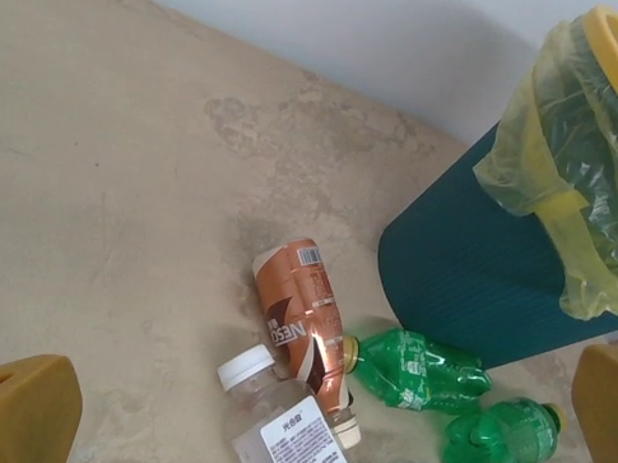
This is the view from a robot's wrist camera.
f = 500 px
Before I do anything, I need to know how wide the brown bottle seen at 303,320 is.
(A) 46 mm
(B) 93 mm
A
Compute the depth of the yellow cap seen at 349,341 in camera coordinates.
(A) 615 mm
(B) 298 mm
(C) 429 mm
C
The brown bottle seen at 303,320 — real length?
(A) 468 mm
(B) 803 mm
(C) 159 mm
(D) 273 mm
C
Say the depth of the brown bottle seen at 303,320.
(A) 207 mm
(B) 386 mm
B
